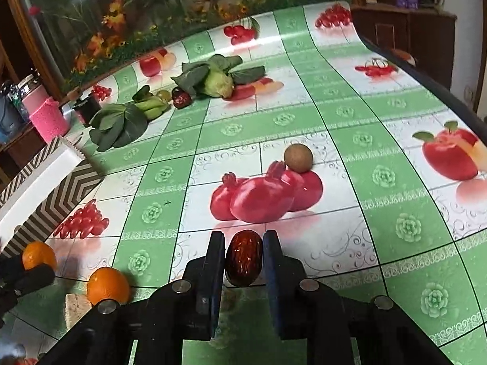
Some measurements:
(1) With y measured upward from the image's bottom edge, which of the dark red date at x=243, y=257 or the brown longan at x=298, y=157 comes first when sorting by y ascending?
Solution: the dark red date
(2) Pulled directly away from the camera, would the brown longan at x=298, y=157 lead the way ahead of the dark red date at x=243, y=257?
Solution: yes
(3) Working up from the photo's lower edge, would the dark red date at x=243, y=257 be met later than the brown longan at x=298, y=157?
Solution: no
